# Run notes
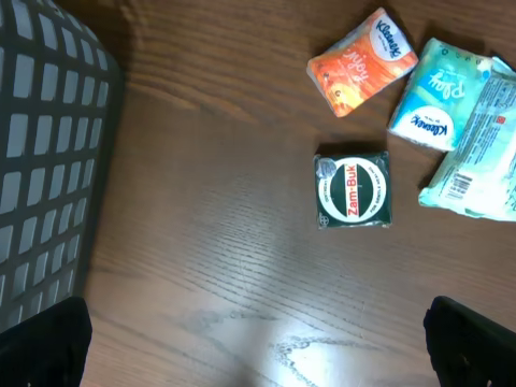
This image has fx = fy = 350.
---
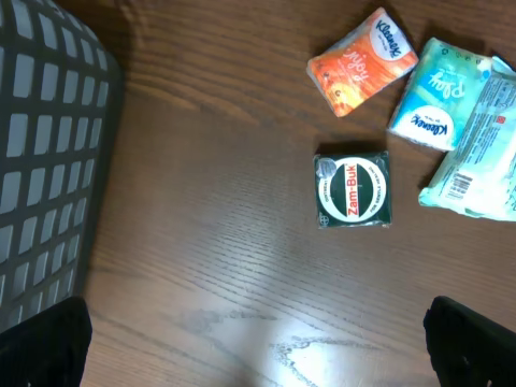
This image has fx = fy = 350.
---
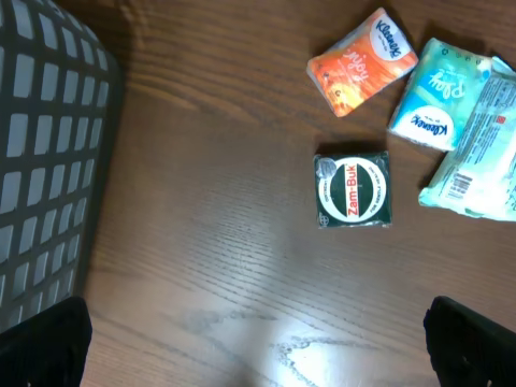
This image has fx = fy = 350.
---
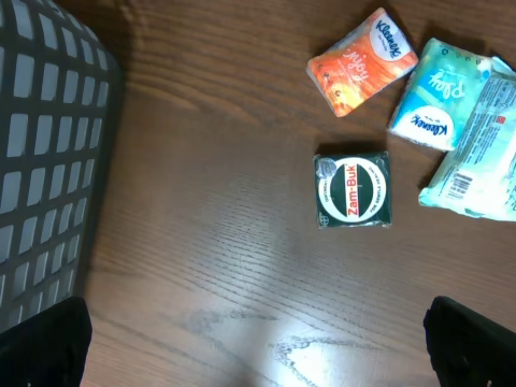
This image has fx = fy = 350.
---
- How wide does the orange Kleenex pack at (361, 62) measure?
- It's about 1.9 inches across.
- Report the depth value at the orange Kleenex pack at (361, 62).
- About 10.6 inches from the camera.
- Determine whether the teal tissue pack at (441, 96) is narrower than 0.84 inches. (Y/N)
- N.
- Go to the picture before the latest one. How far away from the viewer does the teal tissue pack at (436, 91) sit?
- 10.5 inches.
